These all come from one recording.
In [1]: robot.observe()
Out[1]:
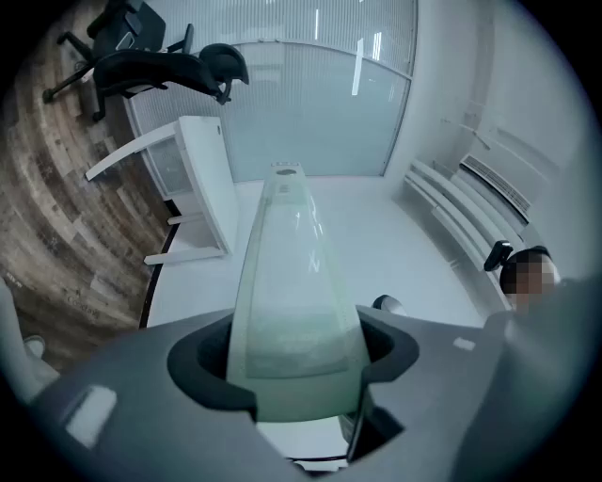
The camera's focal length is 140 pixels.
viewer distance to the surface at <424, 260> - 1.024 m
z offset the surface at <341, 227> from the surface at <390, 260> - 0.204 m
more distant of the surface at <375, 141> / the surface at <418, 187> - The surface at <418, 187>
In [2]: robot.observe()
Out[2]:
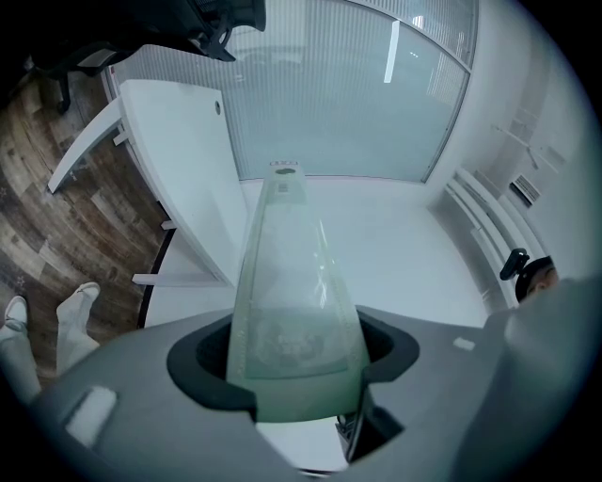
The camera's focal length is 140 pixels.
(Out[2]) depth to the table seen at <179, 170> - 0.292 m
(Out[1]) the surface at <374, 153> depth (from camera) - 1.215 m
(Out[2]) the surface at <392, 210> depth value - 1.157 m
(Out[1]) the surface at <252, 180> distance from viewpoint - 1.182 m
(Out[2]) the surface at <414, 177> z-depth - 0.990 m
